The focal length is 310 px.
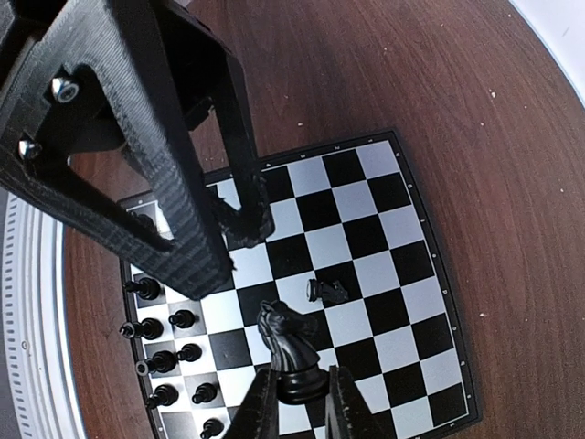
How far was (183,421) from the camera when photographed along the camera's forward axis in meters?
0.21

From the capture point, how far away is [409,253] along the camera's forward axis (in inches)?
9.44

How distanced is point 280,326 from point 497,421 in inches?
10.81

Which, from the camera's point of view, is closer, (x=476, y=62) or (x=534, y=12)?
(x=476, y=62)

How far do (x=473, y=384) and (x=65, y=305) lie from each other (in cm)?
40.4

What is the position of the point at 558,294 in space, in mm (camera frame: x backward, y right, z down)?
(-230, 265, 79)

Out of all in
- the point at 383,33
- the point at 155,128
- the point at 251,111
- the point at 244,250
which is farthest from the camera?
the point at 383,33

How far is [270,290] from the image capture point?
0.24 metres

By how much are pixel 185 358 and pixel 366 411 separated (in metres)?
0.20

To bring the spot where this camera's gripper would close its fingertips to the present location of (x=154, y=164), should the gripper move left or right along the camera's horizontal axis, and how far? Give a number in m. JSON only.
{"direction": "left", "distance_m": 0.033}

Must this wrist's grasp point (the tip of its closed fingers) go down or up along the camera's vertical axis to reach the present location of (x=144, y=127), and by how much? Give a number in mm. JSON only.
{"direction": "up", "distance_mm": 74}

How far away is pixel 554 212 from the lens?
0.833 feet

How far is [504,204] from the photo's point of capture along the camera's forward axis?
261mm

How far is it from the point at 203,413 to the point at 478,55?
19.59 inches

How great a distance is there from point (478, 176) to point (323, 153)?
0.16 meters

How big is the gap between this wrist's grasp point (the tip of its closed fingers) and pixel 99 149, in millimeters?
123

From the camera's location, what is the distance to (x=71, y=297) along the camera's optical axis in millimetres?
264

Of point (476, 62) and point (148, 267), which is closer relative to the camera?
point (148, 267)

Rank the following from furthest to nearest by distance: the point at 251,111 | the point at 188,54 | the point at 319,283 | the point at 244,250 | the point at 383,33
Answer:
the point at 383,33 > the point at 251,111 > the point at 244,250 > the point at 319,283 > the point at 188,54

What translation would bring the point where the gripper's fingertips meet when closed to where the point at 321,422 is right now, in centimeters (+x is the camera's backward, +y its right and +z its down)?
(-11.4, 1.7, 10.7)

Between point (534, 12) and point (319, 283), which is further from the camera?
point (534, 12)

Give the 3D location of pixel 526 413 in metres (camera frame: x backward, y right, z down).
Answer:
(-0.200, 0.221, 0.190)

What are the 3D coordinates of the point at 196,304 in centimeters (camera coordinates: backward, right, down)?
(-24.1, -8.3, 7.2)

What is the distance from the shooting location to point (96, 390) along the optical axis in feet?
0.77

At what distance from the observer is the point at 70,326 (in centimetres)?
25.5

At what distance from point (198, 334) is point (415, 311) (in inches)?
6.89

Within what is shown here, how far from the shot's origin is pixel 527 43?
325 mm
